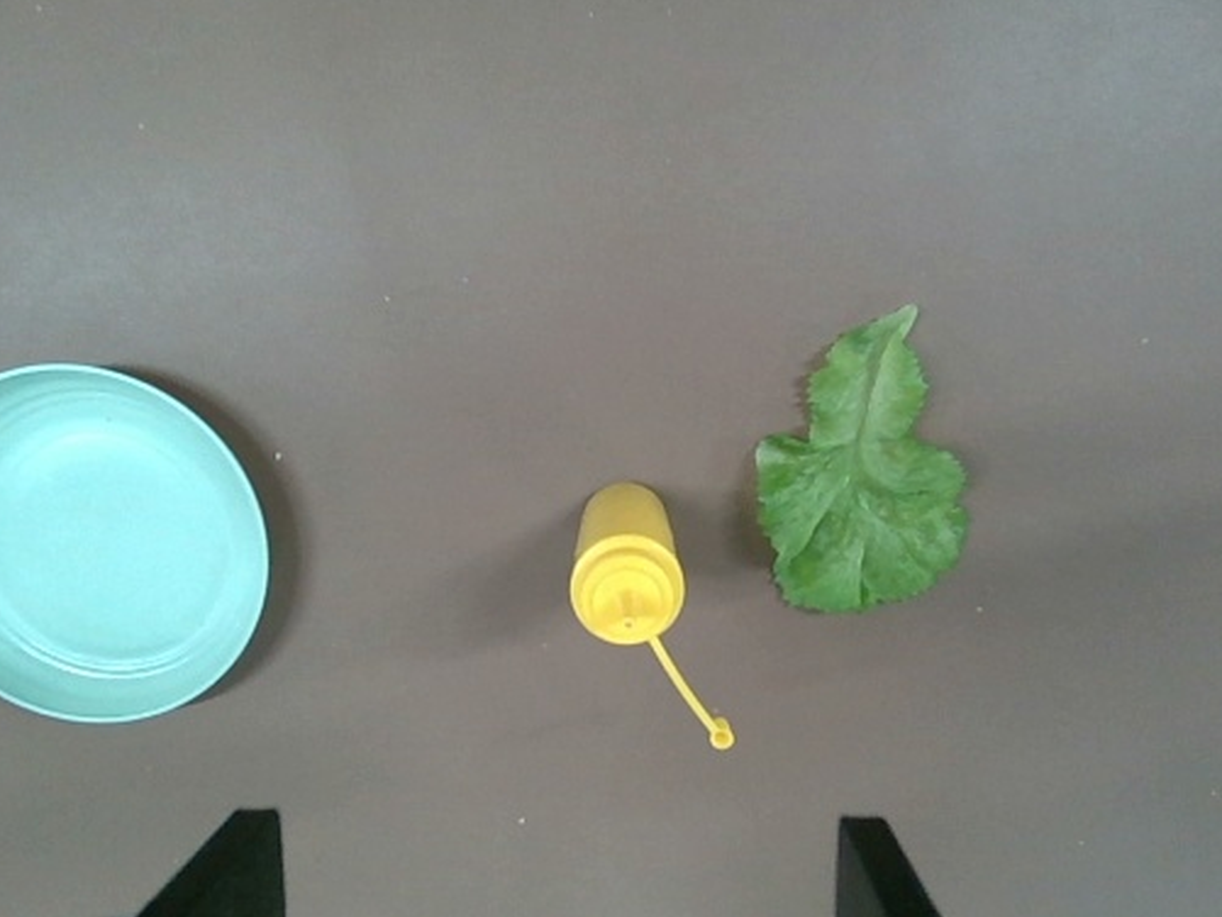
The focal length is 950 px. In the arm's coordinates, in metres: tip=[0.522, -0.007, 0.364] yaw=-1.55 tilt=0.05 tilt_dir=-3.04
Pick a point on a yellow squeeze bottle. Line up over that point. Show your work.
Yellow squeeze bottle: pixel (628, 576)
Going straight down, the gripper lands at: (597, 534)
Error right in the picture ≈ 0.013 m
Error up in the picture ≈ -0.010 m
Picture right, in the arm's axes = (cos(yaw), sin(yaw)) = (cos(-1.55), sin(-1.55)) = (0.021, -1.000)
Picture up, in the arm's axes = (-sin(yaw), cos(yaw)) = (1.000, 0.021)
Move = error right · picture right + error up · picture up = 0.013 · (0.021, -1.000) + (-0.010) · (1.000, 0.021) = (-0.010, -0.013) m
Goal = tip + move = (0.522, -0.007) + (-0.010, -0.013) = (0.512, -0.020) m
Distance to move = √((-0.010)² + (-0.013)²) = 0.016 m
Lined up before moving (within 0.02 m)? 0.016 < 0.02, so yes
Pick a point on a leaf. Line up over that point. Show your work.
Leaf: pixel (859, 513)
Going straight down, the gripper lands at: (597, 534)
Error right in the picture ≈ 0.142 m
Error up in the picture ≈ -0.013 m, ignoring height (the point only appears above the landing spot because of the viewpoint)
Picture right, in the arm's axes = (cos(yaw), sin(yaw)) = (cos(-1.55), sin(-1.55)) = (0.021, -1.000)
Picture up, in the arm's axes = (-sin(yaw), cos(yaw)) = (1.000, 0.021)
Move = error right · picture right + error up · picture up = 0.142 · (0.021, -1.000) + (-0.013) · (1.000, 0.021) = (-0.010, -0.142) m
Goal = tip + move = (0.522, -0.007) + (-0.010, -0.142) = (0.512, -0.149) m
Distance to move = √((-0.010)² + (-0.142)²) = 0.142 m
Lined up before moving (within 0.02 m)? 0.142 ≥ 0.02, so no
